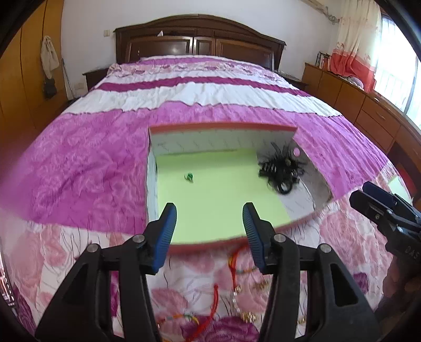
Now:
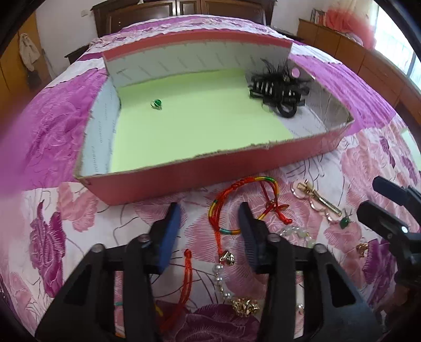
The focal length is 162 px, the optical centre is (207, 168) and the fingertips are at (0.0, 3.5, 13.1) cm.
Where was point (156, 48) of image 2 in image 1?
[193, 131]
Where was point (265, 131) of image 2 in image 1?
[267, 209]
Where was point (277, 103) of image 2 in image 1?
[278, 182]
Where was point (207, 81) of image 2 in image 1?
[227, 159]
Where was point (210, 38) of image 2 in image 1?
[235, 127]
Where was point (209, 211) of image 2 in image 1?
[229, 261]
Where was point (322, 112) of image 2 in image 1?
[312, 187]
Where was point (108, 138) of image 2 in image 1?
[153, 203]
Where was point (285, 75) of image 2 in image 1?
[288, 160]
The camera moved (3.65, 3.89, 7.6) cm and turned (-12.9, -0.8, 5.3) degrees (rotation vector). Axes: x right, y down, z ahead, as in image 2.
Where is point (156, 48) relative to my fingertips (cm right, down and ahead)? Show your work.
In image 1: (193, 131)
Lens distortion: too large to triangulate
Depth by eye ≈ 15.2 cm
Right of the camera ≈ -6.3 cm
Down from the camera ≈ -14.7 cm
Offset = (right, down, depth) - fingertips = (-6.3, -14.7, 15.2) - (0.0, 3.5, 13.1) = (-6.3, -18.2, 2.1) cm
Would closing now pinch that exact spot? no
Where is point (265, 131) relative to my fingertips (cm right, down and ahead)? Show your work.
In image 1: (267, 209)
Lens distortion: too large to triangulate
Depth by eye ≈ 16.9 cm
Right of the camera ≈ 6.5 cm
Down from the camera ≈ -4.0 cm
Offset = (right, down, depth) - fingertips = (6.5, -4.0, 16.9) - (0.0, 3.5, 13.1) = (6.5, -7.5, 3.8) cm
Would closing now pinch that exact spot? no
